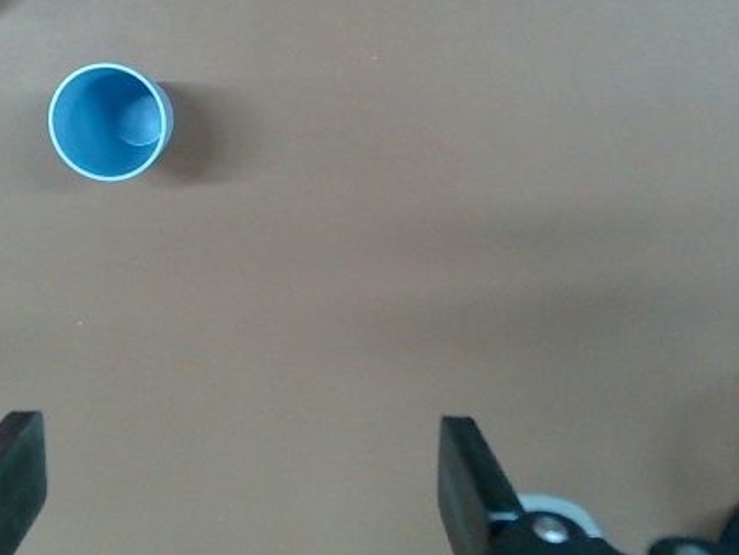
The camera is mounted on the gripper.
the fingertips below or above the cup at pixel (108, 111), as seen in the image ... Below.
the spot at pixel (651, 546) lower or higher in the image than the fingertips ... Lower.
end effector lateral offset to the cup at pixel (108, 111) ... Left 13.4 cm.
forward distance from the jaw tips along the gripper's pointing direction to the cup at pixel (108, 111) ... 39.0 cm.
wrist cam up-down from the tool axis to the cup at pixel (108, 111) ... Up 7.7 cm.
